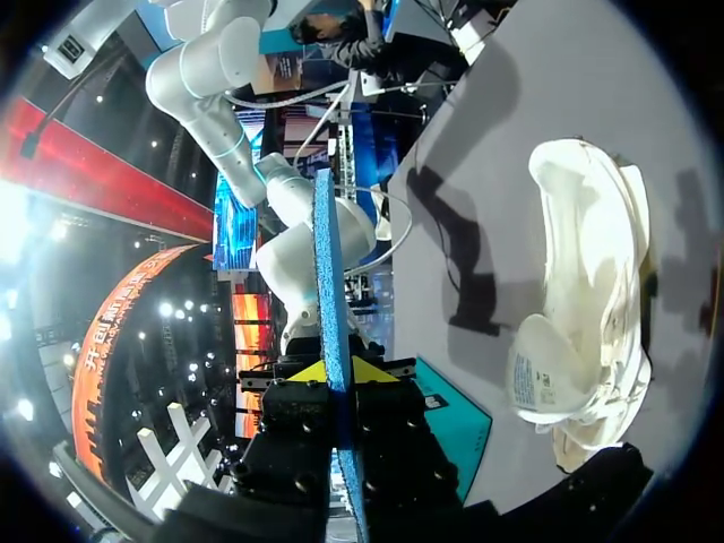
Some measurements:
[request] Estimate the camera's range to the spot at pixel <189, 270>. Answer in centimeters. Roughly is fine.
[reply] As far as I can tell, the spot at pixel <189, 270> is 467 cm from the camera.
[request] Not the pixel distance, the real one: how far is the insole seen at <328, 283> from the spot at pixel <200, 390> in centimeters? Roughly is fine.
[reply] The insole seen at <328, 283> and the spot at pixel <200, 390> sit about 675 cm from each other.
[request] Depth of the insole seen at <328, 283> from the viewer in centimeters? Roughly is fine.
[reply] The insole seen at <328, 283> appears at a camera distance of 9 cm.
